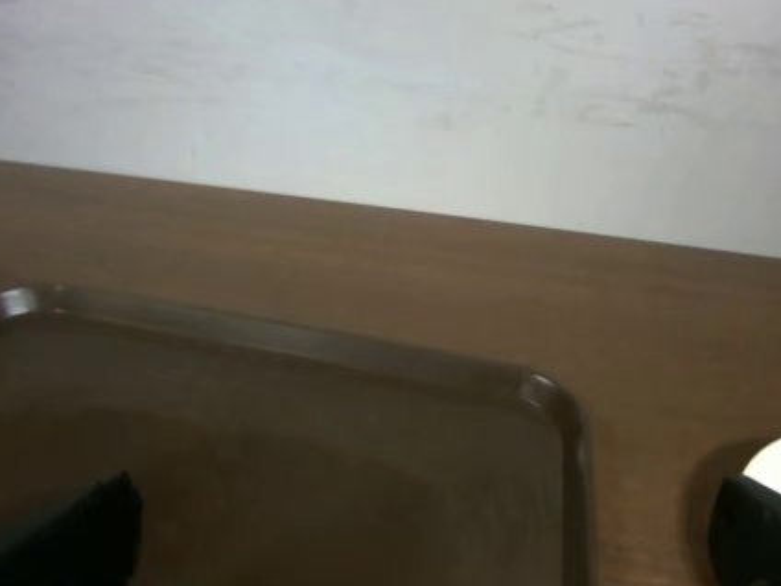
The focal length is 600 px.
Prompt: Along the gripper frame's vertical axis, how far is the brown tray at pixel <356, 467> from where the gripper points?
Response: For the arm to point straight at the brown tray at pixel <356, 467>, its up/down shift in the gripper frame is 150 millimetres down.

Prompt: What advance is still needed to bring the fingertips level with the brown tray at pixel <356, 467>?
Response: I'd say 177 millimetres.

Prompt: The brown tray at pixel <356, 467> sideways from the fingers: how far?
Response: 36 millimetres to the left to line up with the brown tray at pixel <356, 467>.

